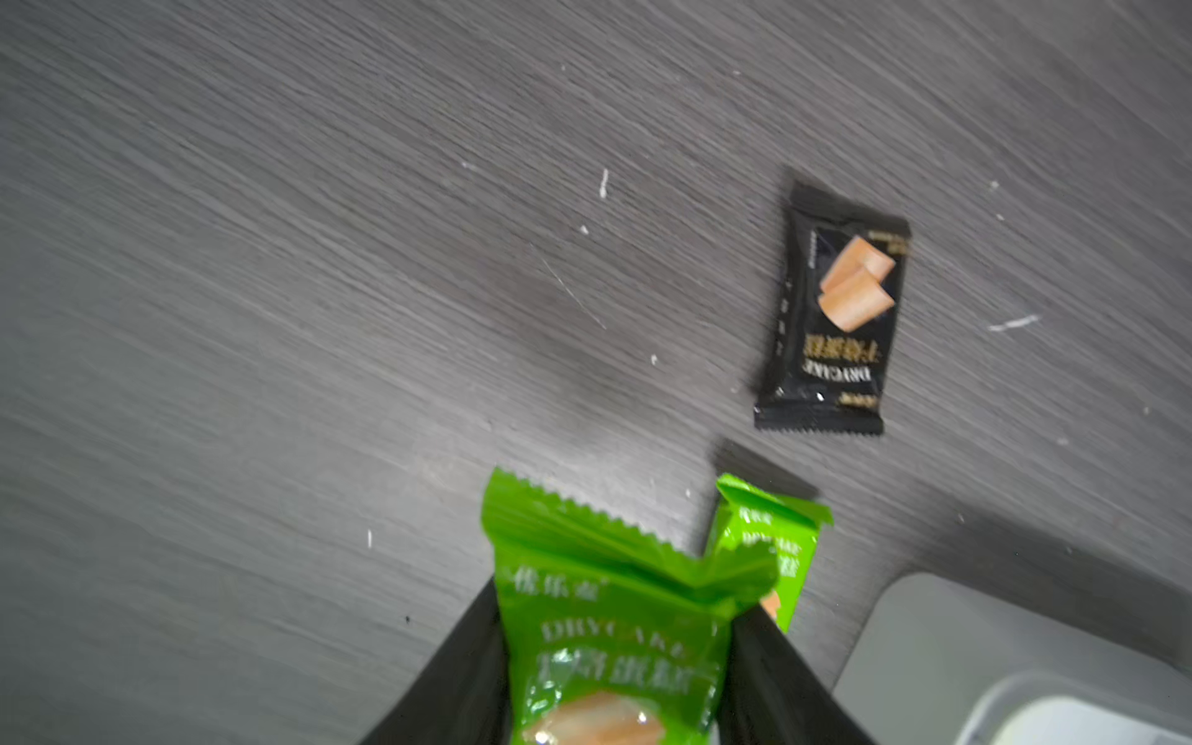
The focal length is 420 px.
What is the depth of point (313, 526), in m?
0.171
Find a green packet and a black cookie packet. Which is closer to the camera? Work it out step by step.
Green packet: at (618, 611), depth: about 6.5 cm
Black cookie packet: at (846, 241), depth: about 15.7 cm
Depths: 6.5 < 15.7
Closer: green packet
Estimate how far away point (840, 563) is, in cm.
19.2
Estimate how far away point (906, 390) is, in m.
0.182
